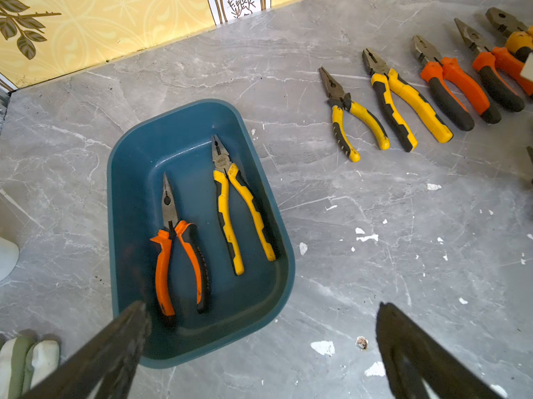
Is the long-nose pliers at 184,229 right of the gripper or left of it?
The side of the gripper that the long-nose pliers at 184,229 is on is the left.
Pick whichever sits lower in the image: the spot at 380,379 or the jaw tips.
The spot at 380,379 is lower in the image.
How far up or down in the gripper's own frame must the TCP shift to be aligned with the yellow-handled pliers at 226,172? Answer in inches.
The TCP, moving up or down in the gripper's own frame to center on the yellow-handled pliers at 226,172, needs to go 1.5 inches down.
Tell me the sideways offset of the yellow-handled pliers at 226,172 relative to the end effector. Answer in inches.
To be in line with the yellow-handled pliers at 226,172, the fingertips should slide 1.6 inches to the left.
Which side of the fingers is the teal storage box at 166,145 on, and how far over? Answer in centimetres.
The side offset from the fingertips to the teal storage box at 166,145 works out to 12.6 centimetres to the left.
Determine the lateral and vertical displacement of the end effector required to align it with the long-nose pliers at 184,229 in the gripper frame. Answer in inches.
Aligning the claw with the long-nose pliers at 184,229 in the gripper frame takes 3.3 inches to the left and 3.1 inches down.
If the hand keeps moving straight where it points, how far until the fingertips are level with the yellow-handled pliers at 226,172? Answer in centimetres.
Counting only the direction the gripper points, the yellow-handled pliers at 226,172 is ahead of the jaw tips by 21.3 centimetres.
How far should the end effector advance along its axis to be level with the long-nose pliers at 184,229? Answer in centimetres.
The approach depth from the fingertips to the long-nose pliers at 184,229 is about 15.6 centimetres.
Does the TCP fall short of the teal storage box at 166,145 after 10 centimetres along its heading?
yes
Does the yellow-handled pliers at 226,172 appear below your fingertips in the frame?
No.
